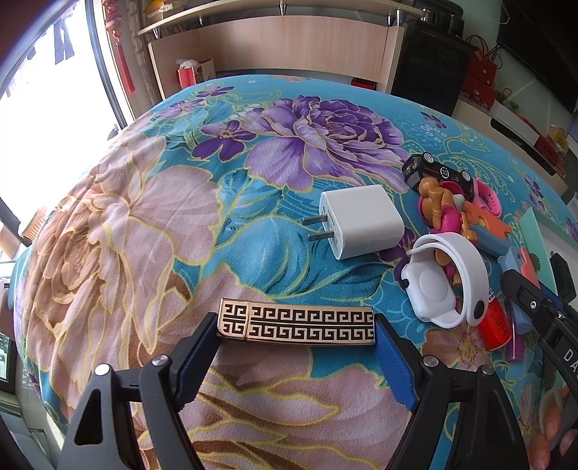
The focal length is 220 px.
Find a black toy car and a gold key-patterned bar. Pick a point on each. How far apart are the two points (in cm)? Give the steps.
Black toy car: at (420, 165), depth ≈ 15.0 cm
Gold key-patterned bar: at (303, 325), depth ≈ 10.3 cm
Difference in the image plane ≈ 14.6 cm
Depth difference = 15.0 - 10.3 = 4.7 cm
Distance = √(difference in the image plane² + depth difference²) = √(14.6² + 4.7²) = 15.3 cm
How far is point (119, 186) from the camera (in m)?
0.17
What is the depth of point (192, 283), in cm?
12.3
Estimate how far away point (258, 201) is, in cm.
15.6
